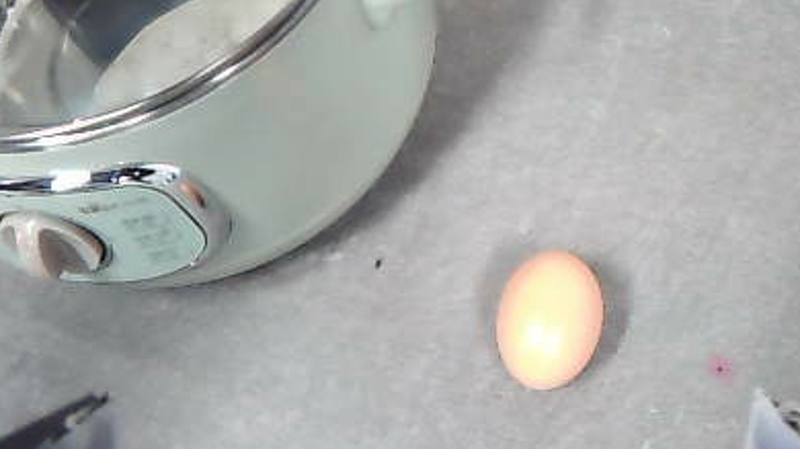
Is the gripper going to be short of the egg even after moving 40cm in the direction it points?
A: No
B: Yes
A

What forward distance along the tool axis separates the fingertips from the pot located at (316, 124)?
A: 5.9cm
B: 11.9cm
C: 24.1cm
C

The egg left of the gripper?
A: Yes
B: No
B

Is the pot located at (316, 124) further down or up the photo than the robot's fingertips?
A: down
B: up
B

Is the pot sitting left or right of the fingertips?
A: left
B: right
A

